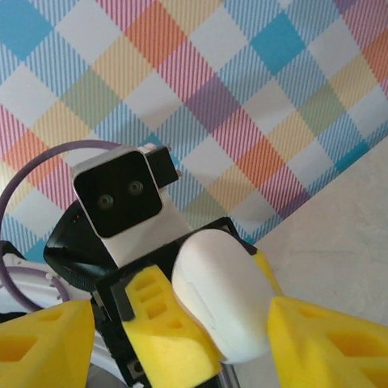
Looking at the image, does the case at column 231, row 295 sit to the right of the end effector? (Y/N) Y
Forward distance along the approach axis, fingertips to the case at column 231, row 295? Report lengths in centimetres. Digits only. 0.6
